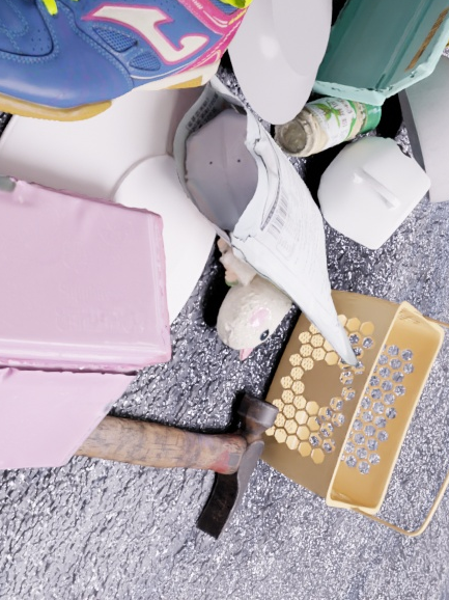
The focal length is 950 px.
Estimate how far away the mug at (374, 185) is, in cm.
79.0
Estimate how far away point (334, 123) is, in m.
0.743
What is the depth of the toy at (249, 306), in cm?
73.8
